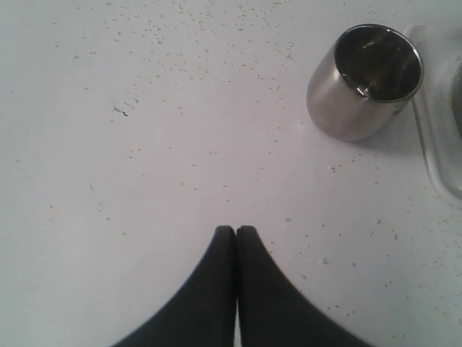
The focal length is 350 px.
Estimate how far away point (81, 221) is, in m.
0.264
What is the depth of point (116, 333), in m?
0.239
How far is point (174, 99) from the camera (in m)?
0.310
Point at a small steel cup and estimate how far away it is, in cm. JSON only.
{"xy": [366, 79], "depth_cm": 29.8}
